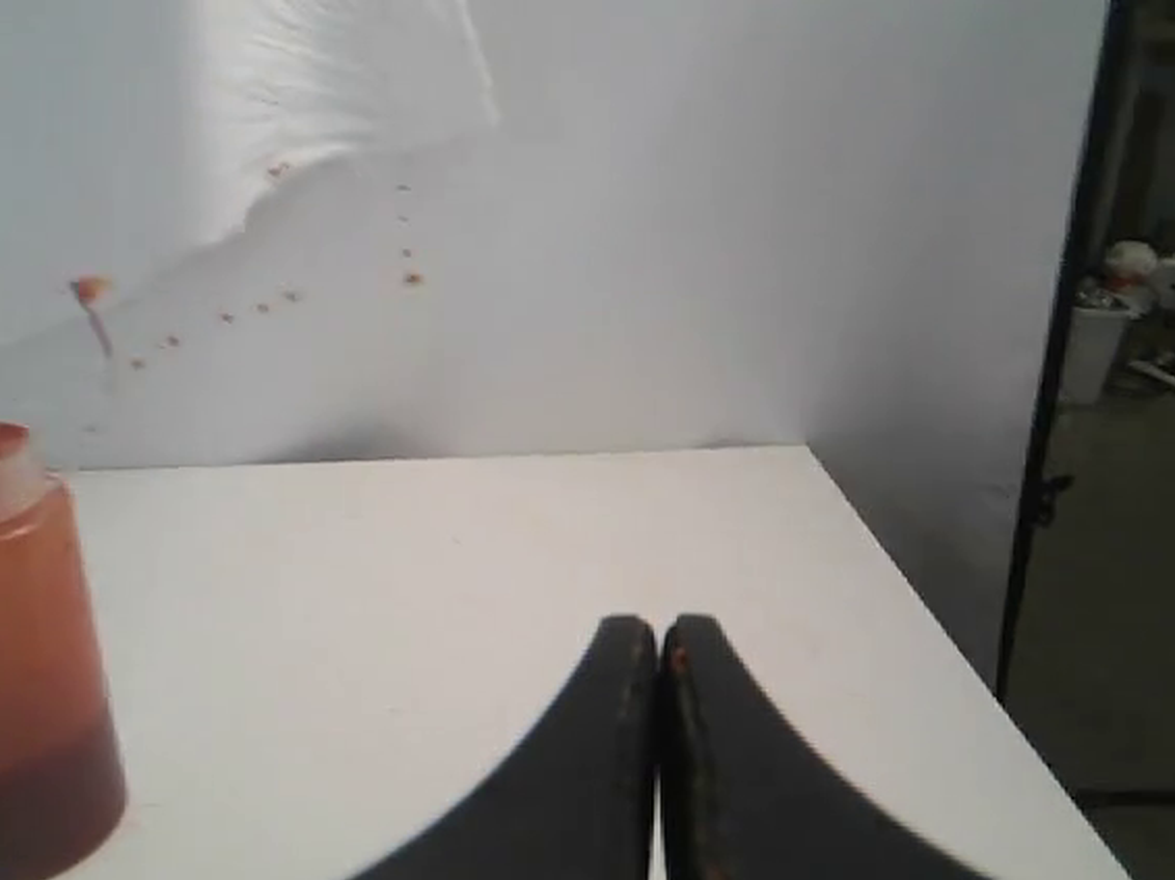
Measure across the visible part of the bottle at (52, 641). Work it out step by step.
Actual span ≈ 15.1 cm
Opposite edges: (52, 476), (52, 876)
Apparent span = 876 − 476 = 400 px
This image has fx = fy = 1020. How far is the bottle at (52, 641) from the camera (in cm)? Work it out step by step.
Distance from the camera = focal length × actual span / apparent span = 1020 × 15.1 / 400 = 38.5 cm
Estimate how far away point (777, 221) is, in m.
0.72
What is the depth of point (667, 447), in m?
0.79
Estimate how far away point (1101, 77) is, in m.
0.71
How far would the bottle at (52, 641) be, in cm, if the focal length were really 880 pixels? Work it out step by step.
Distance from the camera = focal length × actual span / apparent span = 880 × 15.1 / 400 = 33.2 cm
